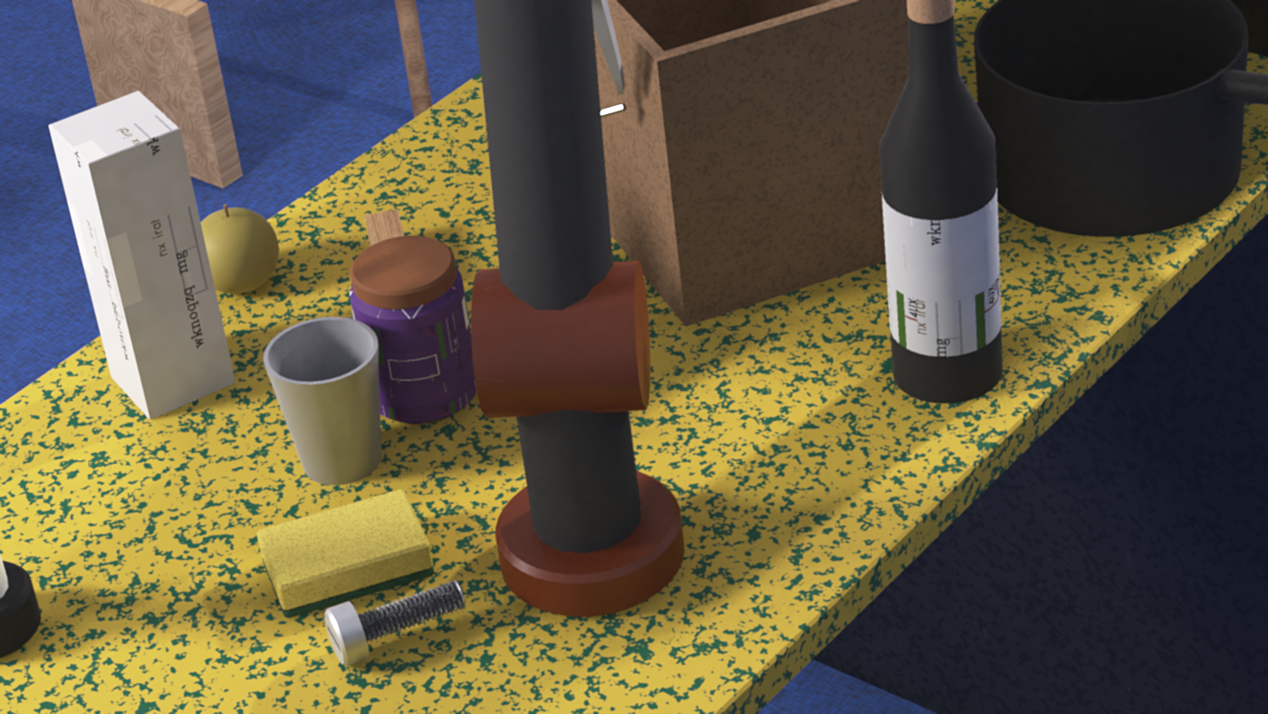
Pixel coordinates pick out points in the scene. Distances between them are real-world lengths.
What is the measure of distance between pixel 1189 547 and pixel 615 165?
80.5 cm

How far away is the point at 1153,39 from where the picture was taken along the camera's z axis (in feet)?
7.464

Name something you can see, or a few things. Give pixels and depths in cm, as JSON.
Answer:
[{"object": "sponge", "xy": [345, 553], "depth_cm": 190.9}, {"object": "bolt", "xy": [387, 620], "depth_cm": 185.4}]

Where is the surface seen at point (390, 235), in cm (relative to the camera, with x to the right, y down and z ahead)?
(-18.2, -9.1, 221.5)

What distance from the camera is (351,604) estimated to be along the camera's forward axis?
185.0cm

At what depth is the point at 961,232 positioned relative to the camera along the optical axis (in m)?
1.941

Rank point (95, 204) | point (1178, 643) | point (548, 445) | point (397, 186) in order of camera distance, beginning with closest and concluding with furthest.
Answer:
point (548, 445), point (95, 204), point (397, 186), point (1178, 643)

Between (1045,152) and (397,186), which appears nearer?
(1045,152)

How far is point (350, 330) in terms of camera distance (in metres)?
2.009

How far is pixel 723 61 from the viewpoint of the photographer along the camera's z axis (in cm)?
202.0

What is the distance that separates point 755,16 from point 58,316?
171.0 centimetres

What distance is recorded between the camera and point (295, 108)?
420.0cm

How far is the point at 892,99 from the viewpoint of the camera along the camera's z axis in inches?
82.49

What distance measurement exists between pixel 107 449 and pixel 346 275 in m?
0.249

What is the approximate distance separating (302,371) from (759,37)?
38.7 centimetres

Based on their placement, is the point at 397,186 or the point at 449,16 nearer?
the point at 397,186

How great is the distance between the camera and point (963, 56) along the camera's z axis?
2.398 m

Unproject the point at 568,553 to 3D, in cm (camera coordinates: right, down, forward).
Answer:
(-4.2, 12.4, 187.4)
